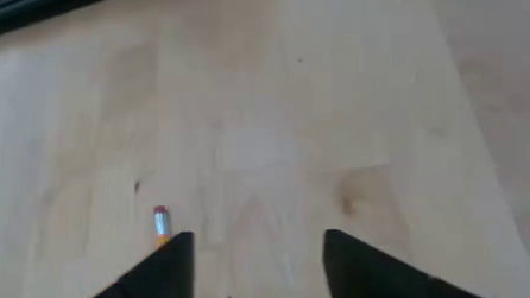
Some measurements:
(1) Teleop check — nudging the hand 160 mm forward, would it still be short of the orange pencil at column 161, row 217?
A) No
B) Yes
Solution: A
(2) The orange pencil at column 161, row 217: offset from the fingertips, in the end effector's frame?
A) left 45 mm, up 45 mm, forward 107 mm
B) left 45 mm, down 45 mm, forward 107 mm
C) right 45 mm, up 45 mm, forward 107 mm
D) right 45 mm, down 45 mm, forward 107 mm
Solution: B
